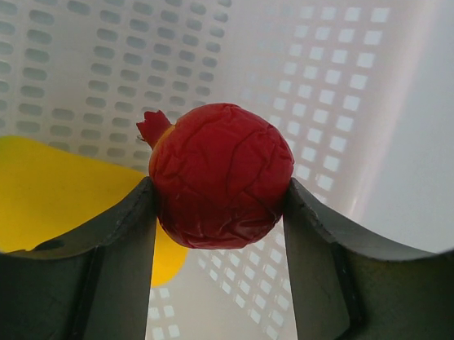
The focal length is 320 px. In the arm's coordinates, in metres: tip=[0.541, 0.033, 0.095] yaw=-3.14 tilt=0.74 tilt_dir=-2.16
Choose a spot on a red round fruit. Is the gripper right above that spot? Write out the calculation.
Red round fruit: pixel (220, 177)
Going straight down, the gripper lands at: (218, 181)
Offset right in the picture ≈ -0.011 m
Offset up in the picture ≈ 0.013 m
Picture right, in the arm's axes = (cos(yaw), sin(yaw)) = (cos(-3.14), sin(-3.14)) = (-1.000, -0.002)
Picture up, in the arm's axes = (-sin(yaw), cos(yaw)) = (0.002, -1.000)
Move = offset right * picture right + offset up * picture up = -0.011 * (-1.000, -0.002) + 0.013 * (0.002, -1.000) = (0.011, -0.013) m
Goal = tip + move = (0.541, 0.033) + (0.011, -0.013) = (0.552, 0.020) m
Distance to move = sqrt(0.011^2 + (-0.013)^2) = 0.017 m
Lined up (within 0.02 m)? 0.017 < 0.02, so yes
